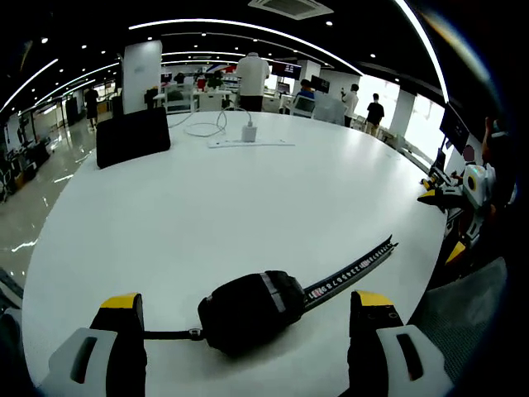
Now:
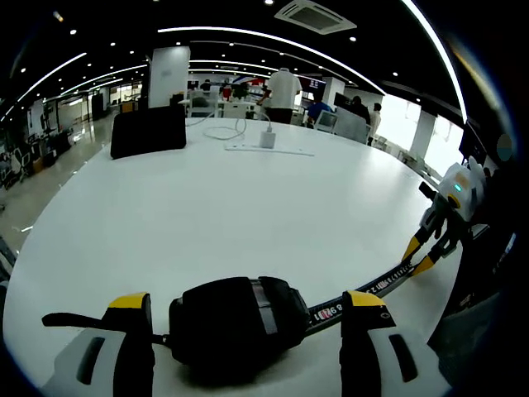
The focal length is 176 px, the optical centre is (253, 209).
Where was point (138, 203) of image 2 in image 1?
[137, 213]
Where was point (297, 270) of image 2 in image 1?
[290, 258]
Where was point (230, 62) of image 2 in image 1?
[202, 52]
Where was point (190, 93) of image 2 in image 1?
[164, 87]
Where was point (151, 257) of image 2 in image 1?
[162, 263]
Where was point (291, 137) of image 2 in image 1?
[272, 129]
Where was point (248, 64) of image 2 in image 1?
[221, 53]
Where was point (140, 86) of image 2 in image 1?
[113, 85]
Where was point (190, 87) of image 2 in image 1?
[163, 80]
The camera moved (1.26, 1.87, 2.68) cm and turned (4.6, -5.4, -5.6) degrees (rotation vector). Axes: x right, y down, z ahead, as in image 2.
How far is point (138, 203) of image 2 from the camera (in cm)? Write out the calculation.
Match in image 1: (137, 213)
Lens distortion: too large to triangulate
Depth by eye: about 23.4 cm
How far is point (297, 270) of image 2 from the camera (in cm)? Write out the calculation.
Match in image 1: (290, 258)
Lens distortion: small
With the camera's turn undone = (290, 258) rotated by (-4.6, 5.4, 5.6) degrees = (303, 279)
Disparity in y = 279 - 270 = 9 px, too small to triangulate
Depth by eye: about 18.5 cm
